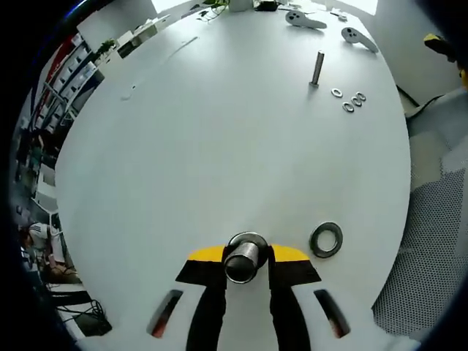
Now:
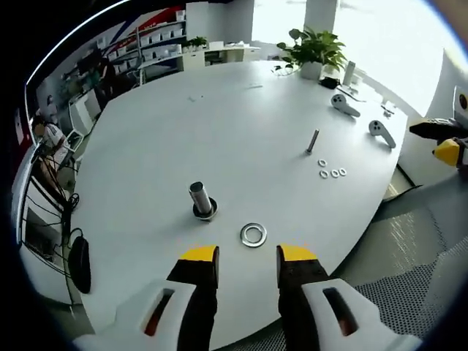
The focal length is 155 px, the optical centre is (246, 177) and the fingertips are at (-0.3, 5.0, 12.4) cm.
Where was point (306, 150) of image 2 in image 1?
[311, 83]
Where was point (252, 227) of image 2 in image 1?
[323, 230]
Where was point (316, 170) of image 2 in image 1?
[338, 104]
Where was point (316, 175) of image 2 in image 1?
[341, 111]
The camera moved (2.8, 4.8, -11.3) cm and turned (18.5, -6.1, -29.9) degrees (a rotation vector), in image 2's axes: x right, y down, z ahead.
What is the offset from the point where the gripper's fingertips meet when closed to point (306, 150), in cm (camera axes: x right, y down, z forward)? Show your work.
In image 1: (311, 83)
Lens distortion: too large to triangulate
Depth ≈ 30.6 cm
Right of the camera ≈ 12.8 cm
Down from the camera ≈ -5.8 cm
Offset = (right, down, depth) - fingertips = (12.8, -5.8, 30.6) - (-0.3, 5.0, 12.4) = (13.1, -10.8, 18.2) cm
Between the fingers? no
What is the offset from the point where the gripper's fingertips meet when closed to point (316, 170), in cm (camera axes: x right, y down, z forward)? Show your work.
In image 1: (338, 104)
Lens distortion: too large to triangulate
Depth ≈ 27.7 cm
Right of the camera ≈ 13.7 cm
Down from the camera ≈ -1.3 cm
Offset = (right, down, depth) - fingertips = (13.7, -1.3, 27.7) - (-0.3, 5.0, 12.4) = (14.0, -6.3, 15.3) cm
Between the fingers? no
